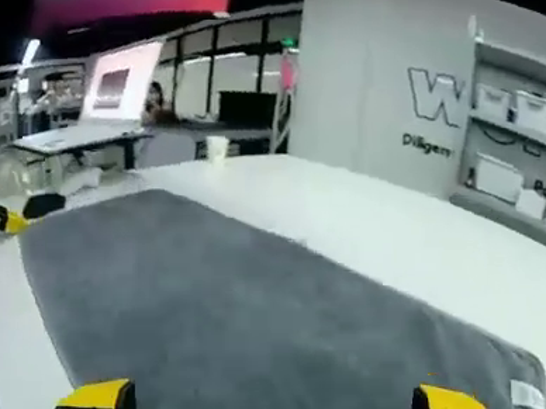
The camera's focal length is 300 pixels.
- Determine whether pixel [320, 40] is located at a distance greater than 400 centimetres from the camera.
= No.
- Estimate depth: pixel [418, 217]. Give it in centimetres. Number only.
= 69.7
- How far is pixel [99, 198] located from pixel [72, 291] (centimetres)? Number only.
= 34.1
